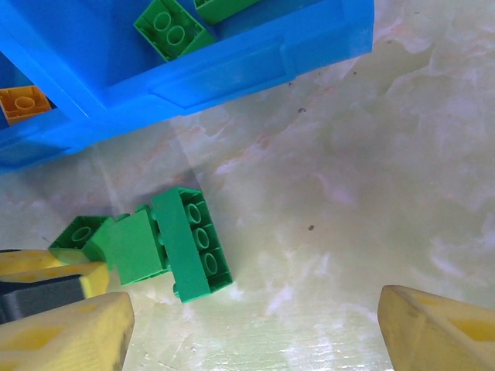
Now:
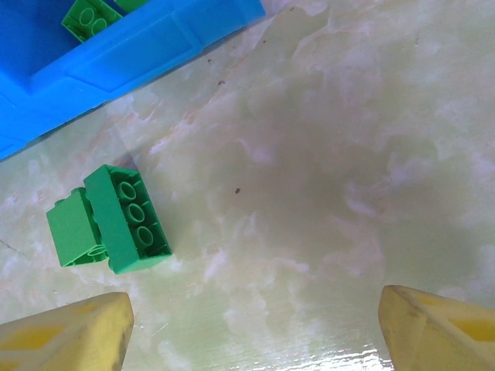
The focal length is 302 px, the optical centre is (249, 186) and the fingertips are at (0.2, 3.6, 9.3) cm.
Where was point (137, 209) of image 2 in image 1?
[203, 234]
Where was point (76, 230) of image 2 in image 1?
[140, 250]
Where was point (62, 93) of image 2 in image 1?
[139, 108]
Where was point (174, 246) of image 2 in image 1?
[235, 274]
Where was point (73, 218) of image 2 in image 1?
[137, 237]
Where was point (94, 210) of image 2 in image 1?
[161, 232]
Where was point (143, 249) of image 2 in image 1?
[210, 278]
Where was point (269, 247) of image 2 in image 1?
[340, 291]
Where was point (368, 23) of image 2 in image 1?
[476, 70]
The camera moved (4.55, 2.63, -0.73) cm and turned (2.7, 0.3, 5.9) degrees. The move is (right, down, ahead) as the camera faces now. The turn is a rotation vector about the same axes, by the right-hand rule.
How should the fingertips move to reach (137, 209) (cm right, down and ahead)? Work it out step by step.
In image 1: (203, 234)
Lens distortion: small
Without the rotation = (203, 234) rotated by (-2.7, -0.3, -5.9) degrees = (207, 253)
Disparity in x = 207 − 137 = 70 px
Pixels from centre = 207 − 249 = -42 px
Depth = (focal length × move right − pixels from centre × move ahead) / disparity = (302 × 4.55 − (-42) × (-0.73)) / 70 = (1374.1 − 30.66) / 70 = 1343.44 / 70 = 19.2 cm
Right of the camera = (x − centre x) × depth / focal length = (137 − 249) × 19.2 / 302 = -7.1 cm
Down from the camera = (y − centre y) × depth / focal length = (209 − 186) × 19.2 / 302 = 1.5 cm
Offset = (right, down, depth) − fingertips = (-7.1, 1.5, 19.2) − (0.2, 3.6, 9.3) = (-7.3, -2.1, 9.9) cm
Would the fingertips close on that exact spot? no
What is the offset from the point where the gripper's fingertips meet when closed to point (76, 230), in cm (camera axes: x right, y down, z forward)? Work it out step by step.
In image 1: (140, 250)
Lens distortion: small
Without the rotation = (140, 250) rotated by (-2.7, -0.3, -5.9) degrees = (145, 276)
Disparity in x = 145 − 76 = 69 px
Pixels from centre = 145 − 249 = -104 px
Depth = (focal length × move right − pixels from centre × move ahead) / disparity = (302 × 4.55 − (-104) × (-0.73)) / 69 = (1374.1 − 75.92) / 69 = 1298.18 / 69 = 18.8 cm
Right of the camera ≈ -11.0 cm
Down from the camera ≈ 2.8 cm
Offset = (right, down, depth) − fingertips = (-11.0, 2.8, 18.8) − (0.2, 3.6, 9.3) = (-11.2, -0.8, 9.5) cm
Would the fingertips close on that exact spot? no
